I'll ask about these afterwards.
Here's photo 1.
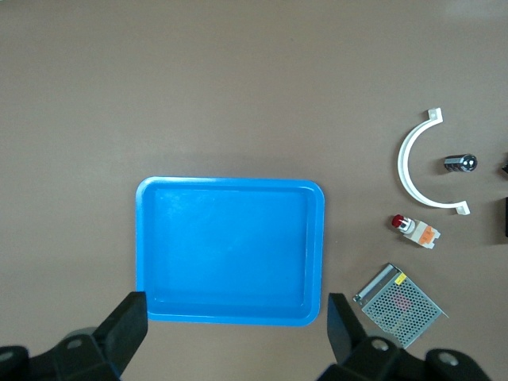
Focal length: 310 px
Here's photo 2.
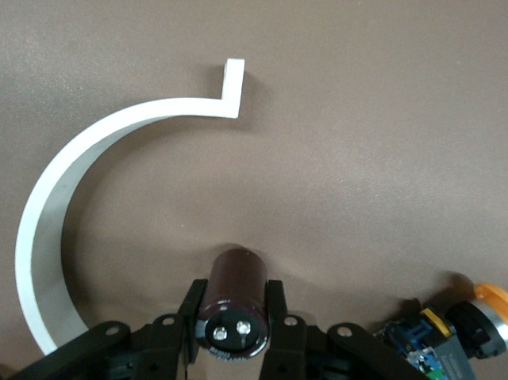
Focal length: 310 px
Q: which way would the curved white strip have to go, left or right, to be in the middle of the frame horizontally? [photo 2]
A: right
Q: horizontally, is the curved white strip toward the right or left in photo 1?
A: right
